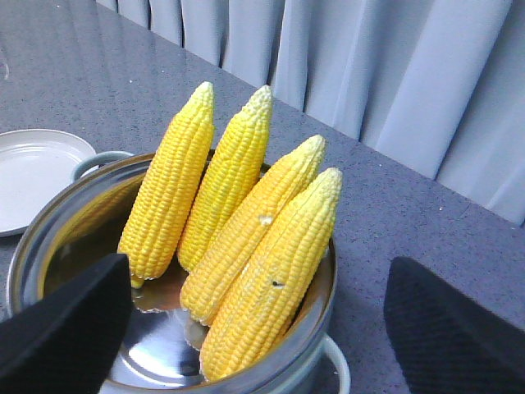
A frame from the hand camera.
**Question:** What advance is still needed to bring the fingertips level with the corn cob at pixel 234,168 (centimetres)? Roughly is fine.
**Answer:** 22 centimeters

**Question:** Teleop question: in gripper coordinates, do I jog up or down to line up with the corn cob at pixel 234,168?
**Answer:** Down

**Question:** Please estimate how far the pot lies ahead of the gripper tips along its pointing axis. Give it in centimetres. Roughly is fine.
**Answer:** 21 centimeters

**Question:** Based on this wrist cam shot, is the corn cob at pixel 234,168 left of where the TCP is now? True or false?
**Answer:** True

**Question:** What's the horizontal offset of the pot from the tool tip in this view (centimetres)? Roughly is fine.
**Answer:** 16 centimeters to the left

